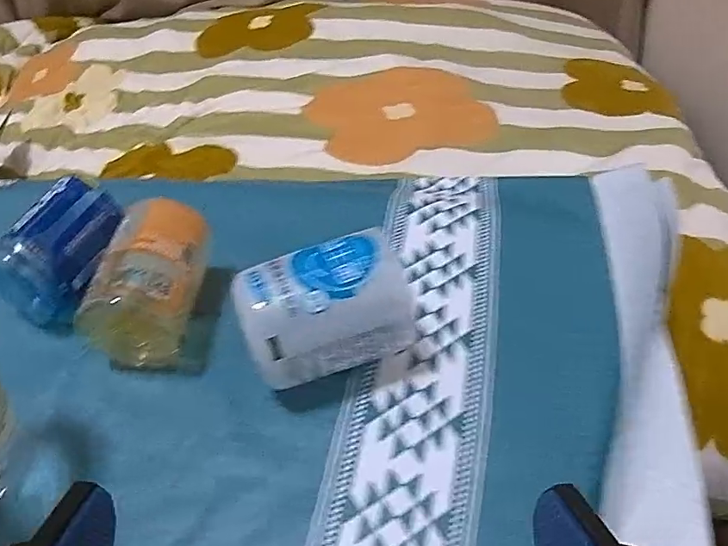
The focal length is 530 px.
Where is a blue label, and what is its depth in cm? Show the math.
Location: (334, 267)
Edge pixels: (299, 280), (375, 259)
Apparent size = sqrt((375 - 299)^2 + (280 - 259)^2) = 79 px
True size ≈ 3.5 cm
Distance = focal length * true size / apparent size = 530 * 3.5 / 79 = 23.5 cm
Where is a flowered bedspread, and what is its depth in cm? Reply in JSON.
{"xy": [415, 84], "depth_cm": 76.2}
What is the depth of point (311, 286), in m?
0.228
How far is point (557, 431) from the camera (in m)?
0.232
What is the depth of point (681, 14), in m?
0.756
